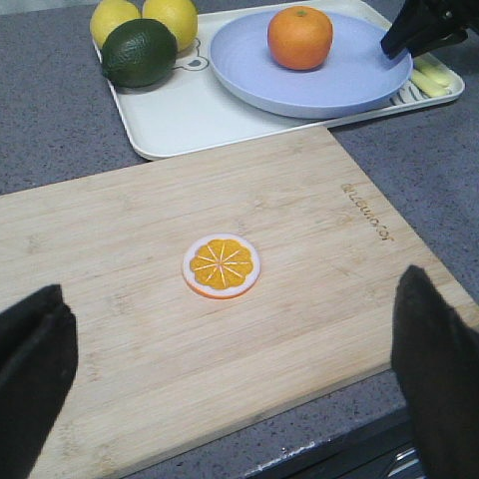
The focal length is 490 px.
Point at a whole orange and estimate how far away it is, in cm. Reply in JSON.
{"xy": [300, 30], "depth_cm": 52.3}
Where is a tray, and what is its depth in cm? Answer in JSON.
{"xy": [188, 114], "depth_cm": 50.7}
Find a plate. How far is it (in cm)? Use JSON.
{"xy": [356, 80], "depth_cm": 56.2}
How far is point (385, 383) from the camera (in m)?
0.315
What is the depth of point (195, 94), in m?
0.533
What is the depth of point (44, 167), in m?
0.444
